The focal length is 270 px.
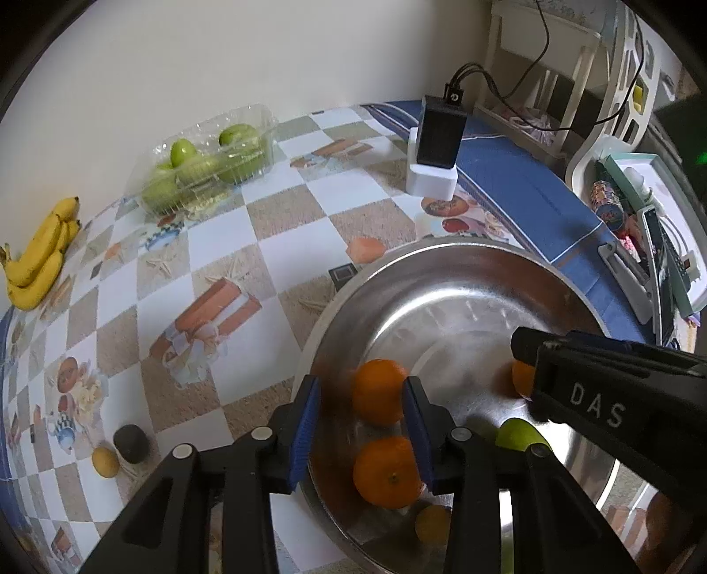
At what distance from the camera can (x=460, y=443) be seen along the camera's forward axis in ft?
0.23

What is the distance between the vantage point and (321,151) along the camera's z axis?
0.953ft

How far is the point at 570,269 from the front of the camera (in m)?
0.21

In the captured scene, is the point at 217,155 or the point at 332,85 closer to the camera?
the point at 217,155

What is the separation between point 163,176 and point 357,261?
0.22m

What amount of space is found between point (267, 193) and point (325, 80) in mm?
255

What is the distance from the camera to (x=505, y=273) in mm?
186

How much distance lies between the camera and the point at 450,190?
0.24 m

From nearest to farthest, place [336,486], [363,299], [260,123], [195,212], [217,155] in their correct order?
[336,486]
[363,299]
[217,155]
[195,212]
[260,123]

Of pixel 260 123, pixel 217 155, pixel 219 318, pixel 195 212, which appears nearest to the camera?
pixel 219 318

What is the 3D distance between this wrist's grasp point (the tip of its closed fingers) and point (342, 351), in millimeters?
32

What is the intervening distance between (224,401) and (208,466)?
0.353 ft

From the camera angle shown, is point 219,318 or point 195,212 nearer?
point 219,318

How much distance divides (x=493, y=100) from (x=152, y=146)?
640 millimetres

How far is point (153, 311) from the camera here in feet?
0.62

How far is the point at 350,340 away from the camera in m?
0.16

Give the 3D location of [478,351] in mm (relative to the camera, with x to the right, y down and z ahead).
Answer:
(84, 28, 176)

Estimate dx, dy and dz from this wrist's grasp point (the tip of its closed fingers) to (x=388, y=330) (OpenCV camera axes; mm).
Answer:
(20, -22, 49)

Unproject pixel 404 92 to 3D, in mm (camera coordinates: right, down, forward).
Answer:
(85, -406, 381)

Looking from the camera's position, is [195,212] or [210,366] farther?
[195,212]

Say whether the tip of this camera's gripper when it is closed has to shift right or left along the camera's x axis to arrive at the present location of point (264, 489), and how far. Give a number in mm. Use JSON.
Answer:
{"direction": "left", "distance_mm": 23}

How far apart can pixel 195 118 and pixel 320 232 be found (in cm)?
30.5

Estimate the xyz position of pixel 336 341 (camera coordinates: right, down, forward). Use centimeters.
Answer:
(-1.2, 1.8, 15.6)

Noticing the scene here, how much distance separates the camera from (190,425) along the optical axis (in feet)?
0.49

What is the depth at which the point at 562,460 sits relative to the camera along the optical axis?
133mm

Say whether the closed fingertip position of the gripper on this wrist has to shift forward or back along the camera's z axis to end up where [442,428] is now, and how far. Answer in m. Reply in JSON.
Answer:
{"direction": "back", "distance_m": 0.051}

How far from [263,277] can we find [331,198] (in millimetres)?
106
